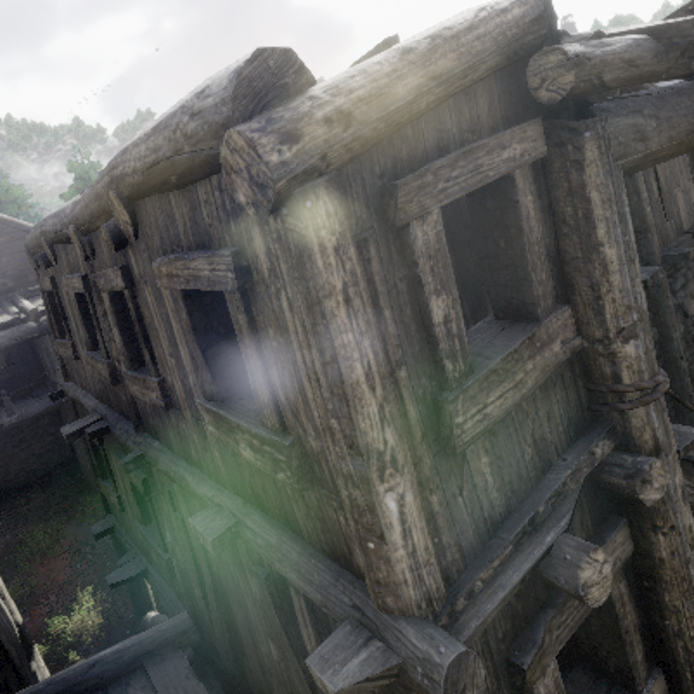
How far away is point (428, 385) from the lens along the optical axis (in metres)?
3.18

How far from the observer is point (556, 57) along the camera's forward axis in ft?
10.2

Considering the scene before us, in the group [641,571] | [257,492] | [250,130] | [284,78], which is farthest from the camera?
[641,571]

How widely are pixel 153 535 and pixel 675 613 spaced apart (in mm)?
6321

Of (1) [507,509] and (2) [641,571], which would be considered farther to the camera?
(2) [641,571]

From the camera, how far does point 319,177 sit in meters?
2.59

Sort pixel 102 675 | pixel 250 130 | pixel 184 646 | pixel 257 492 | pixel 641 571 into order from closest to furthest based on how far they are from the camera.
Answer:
pixel 250 130 < pixel 257 492 < pixel 641 571 < pixel 102 675 < pixel 184 646

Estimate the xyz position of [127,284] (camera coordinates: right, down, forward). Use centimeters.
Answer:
(-202, -58, 485)

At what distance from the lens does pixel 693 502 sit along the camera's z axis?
469 centimetres

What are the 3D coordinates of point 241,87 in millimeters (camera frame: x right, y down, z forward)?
(-507, -1248, 2492)

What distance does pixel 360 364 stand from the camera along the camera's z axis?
2751mm

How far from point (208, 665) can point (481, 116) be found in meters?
6.53

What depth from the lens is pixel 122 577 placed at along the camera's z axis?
897cm

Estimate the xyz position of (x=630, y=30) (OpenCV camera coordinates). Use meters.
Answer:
(1.90, -2.14, 3.71)

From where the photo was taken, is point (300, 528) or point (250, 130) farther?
point (300, 528)

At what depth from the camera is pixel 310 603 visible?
3971mm

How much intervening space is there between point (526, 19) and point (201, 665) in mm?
7036

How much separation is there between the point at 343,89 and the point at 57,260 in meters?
6.69

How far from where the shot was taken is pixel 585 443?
13.2ft

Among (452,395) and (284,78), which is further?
(452,395)

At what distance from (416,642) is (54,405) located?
15.7m

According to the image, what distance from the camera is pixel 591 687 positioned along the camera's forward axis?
4.59 metres

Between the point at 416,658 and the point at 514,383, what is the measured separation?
1563 millimetres
